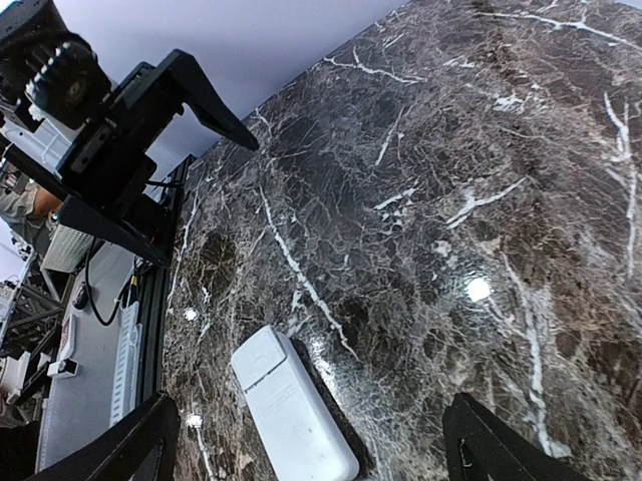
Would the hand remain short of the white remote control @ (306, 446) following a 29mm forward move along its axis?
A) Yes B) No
A) Yes
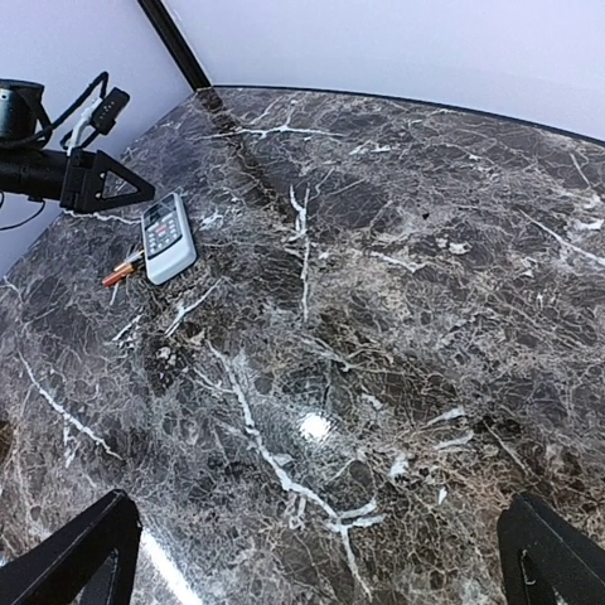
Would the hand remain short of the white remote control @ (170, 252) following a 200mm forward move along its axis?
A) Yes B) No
A) Yes
